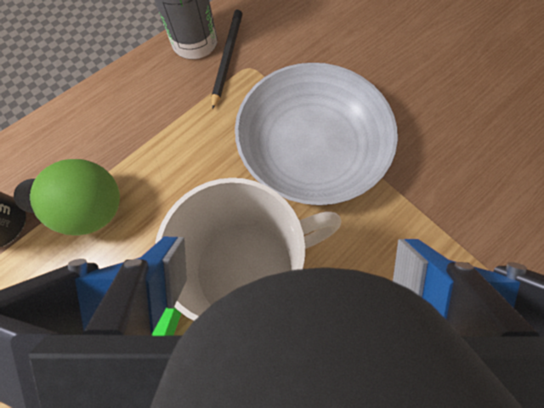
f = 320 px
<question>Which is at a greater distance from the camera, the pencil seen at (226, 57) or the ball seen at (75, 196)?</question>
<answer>The pencil</answer>
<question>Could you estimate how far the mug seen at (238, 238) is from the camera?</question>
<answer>300 millimetres</answer>
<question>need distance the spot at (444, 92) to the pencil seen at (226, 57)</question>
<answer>244 millimetres</answer>
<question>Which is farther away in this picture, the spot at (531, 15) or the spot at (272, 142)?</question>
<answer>The spot at (531, 15)</answer>
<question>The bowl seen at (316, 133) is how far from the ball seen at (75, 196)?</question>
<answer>226 millimetres</answer>
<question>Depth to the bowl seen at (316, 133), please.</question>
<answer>334 millimetres</answer>
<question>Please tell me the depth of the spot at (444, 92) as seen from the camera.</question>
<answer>356 millimetres</answer>
